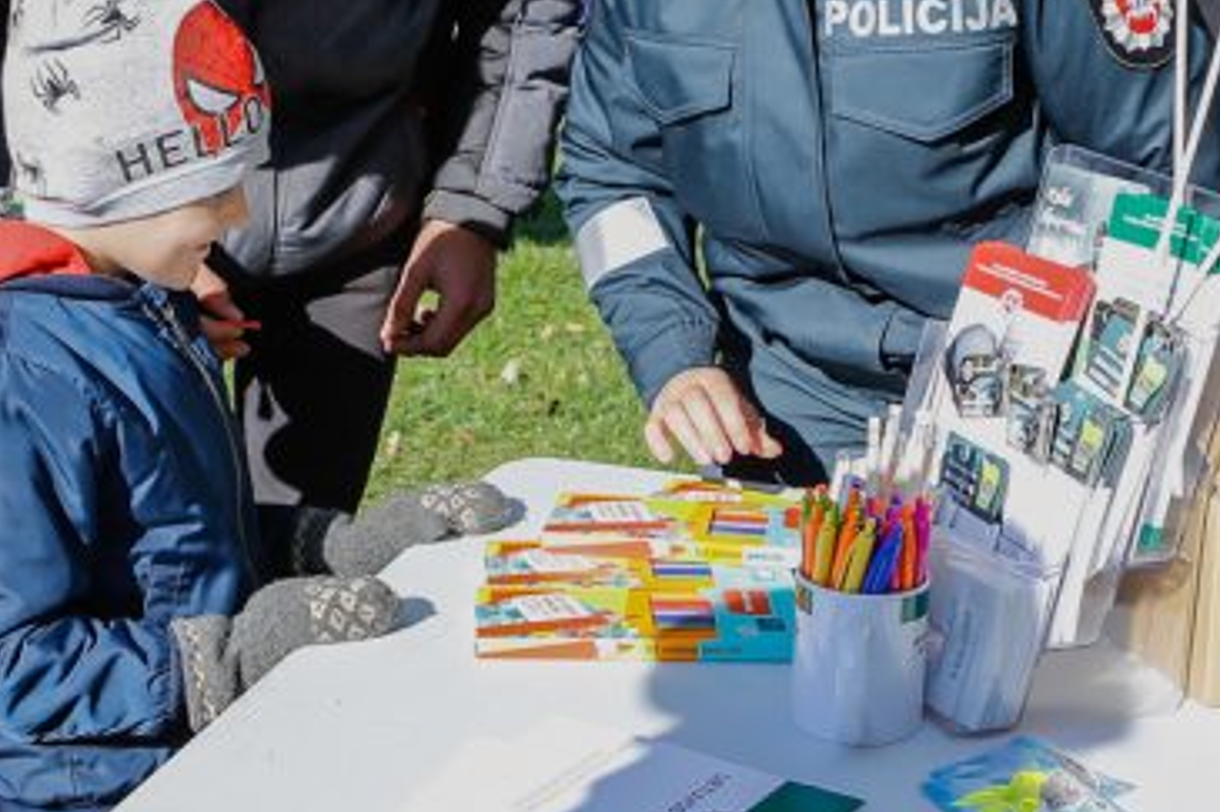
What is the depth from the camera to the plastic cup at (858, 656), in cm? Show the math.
Opposite edges: (858, 592), (858, 748)
Real span parallel to the image plane: about 13.8 cm
Span in the image = 748 - 592 = 156 px
Focal length: about 2110 px
Distance from the camera = focal length * real span / span in the image = 2110 * 13.8 / 156 = 186.7 cm
